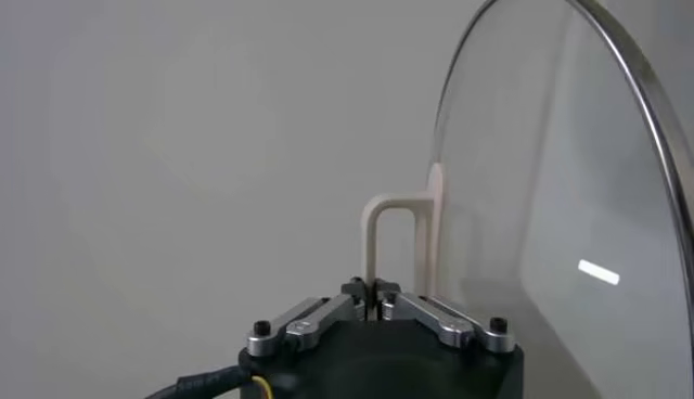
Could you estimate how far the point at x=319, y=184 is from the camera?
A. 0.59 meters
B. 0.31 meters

A.

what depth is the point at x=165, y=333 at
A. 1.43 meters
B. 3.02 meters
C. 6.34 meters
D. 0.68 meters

D.

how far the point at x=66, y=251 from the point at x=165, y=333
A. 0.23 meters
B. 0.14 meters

A.

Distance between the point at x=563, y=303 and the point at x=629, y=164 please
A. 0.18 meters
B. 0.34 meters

A.

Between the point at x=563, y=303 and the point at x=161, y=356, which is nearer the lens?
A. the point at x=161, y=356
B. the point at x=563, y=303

B.

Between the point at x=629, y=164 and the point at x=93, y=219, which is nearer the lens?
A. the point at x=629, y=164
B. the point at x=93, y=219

A.

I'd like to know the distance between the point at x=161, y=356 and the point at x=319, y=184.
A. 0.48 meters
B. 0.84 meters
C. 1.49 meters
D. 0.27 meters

A.

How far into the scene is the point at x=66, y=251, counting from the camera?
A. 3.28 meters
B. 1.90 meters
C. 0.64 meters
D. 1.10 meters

C.

